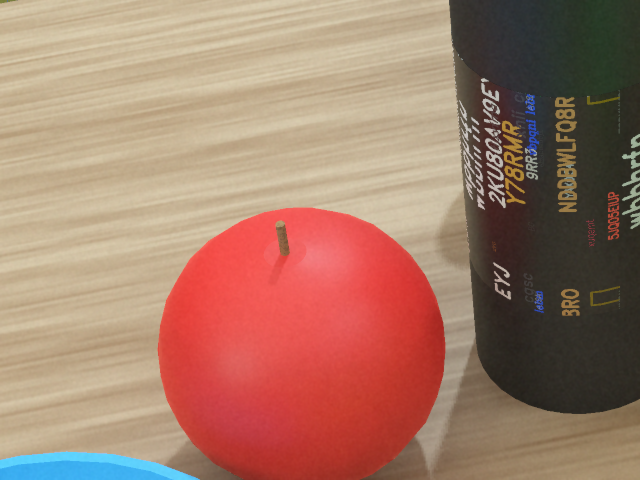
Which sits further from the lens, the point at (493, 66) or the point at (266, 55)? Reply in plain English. I'd go with the point at (266, 55).
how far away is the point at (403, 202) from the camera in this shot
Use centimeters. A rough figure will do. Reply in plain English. It's about 58 centimeters away.
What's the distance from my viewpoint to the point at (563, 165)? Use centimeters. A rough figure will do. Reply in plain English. 45 centimeters from the camera.
